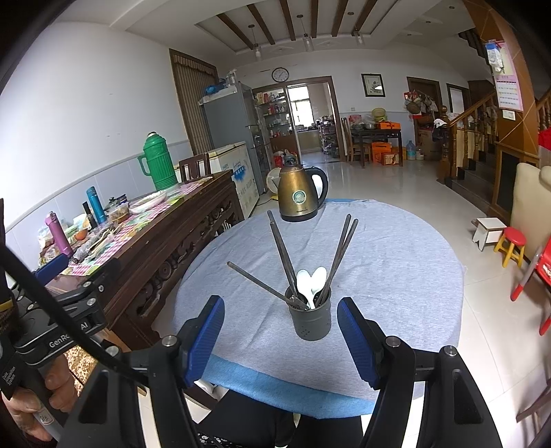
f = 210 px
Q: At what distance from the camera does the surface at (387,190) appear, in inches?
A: Its depth is about 99.8in.
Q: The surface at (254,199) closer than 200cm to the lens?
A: no
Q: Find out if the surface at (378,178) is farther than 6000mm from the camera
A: no
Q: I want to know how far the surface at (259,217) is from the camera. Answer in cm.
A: It's about 95.3cm away.
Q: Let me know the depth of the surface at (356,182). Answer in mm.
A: Somewhere near 3017mm.
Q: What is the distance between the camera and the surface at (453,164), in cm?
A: About 217.2cm from the camera.
